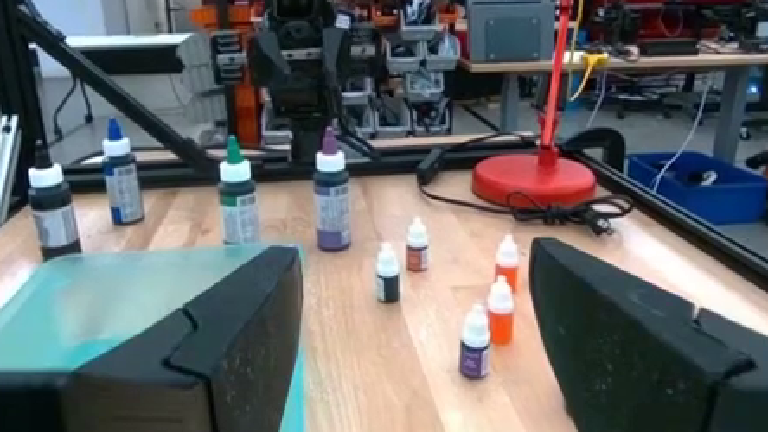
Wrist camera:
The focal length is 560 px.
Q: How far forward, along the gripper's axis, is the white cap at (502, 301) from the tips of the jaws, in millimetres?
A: That'd be 239 millimetres.
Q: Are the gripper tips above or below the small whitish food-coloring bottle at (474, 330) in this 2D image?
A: The gripper tips appear above the small whitish food-coloring bottle at (474, 330) in the 2D image.
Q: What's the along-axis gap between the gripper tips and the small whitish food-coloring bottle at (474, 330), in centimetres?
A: 20.1 centimetres ahead.
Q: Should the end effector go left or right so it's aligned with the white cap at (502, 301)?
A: Looks like right.
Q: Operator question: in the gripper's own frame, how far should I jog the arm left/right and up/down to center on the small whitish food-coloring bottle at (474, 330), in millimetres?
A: Shift 59 millimetres right and 169 millimetres down.
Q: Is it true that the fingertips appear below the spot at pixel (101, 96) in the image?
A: Yes.
